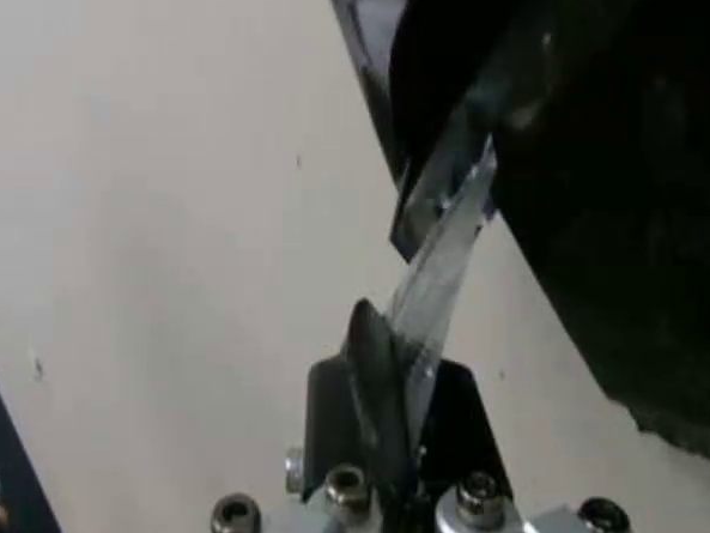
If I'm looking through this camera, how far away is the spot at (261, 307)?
58.8 cm.

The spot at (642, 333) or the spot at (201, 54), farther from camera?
The spot at (201, 54).

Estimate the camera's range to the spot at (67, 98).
72.8 cm.

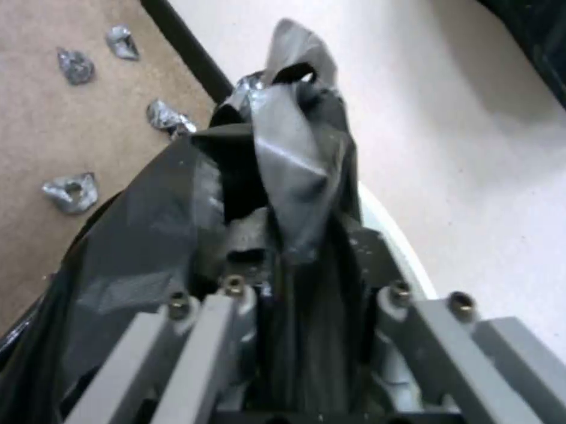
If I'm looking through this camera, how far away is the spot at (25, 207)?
37.9 cm.

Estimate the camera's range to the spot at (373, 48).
43.2 cm.

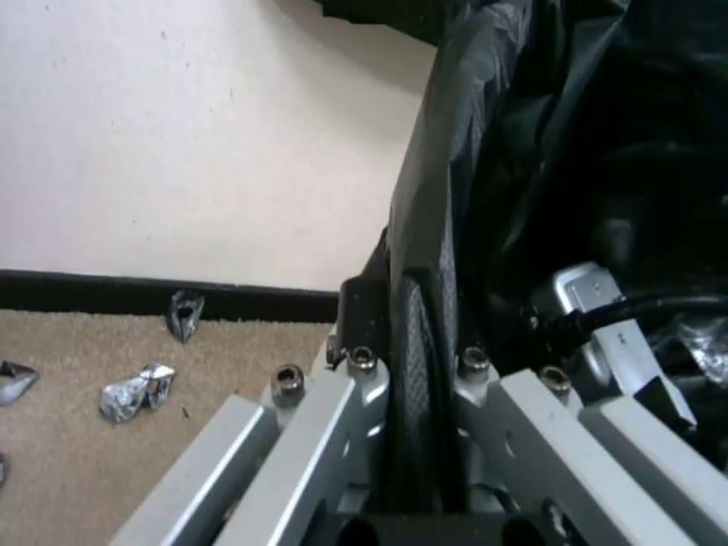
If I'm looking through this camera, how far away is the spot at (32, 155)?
45.1 cm.

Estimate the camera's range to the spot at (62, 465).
43.6 cm.

